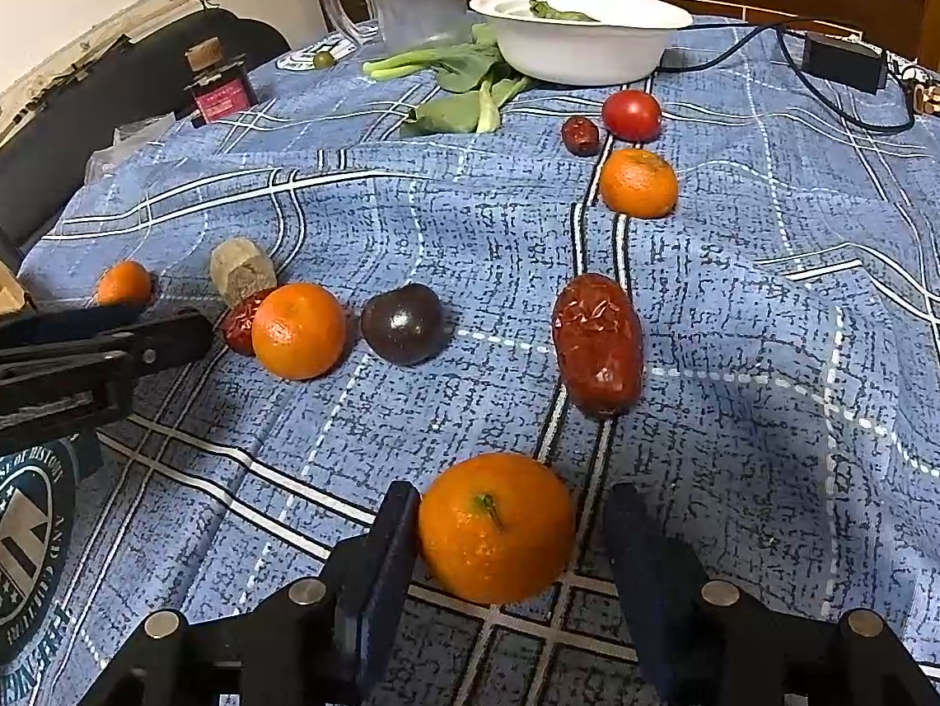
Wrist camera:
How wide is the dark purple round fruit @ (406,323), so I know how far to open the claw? 28 millimetres
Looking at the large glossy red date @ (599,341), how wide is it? 25 millimetres
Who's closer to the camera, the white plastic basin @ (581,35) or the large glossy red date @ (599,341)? the large glossy red date
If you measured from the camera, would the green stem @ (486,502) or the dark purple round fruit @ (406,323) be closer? the green stem
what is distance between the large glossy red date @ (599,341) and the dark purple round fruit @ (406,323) 60 millimetres
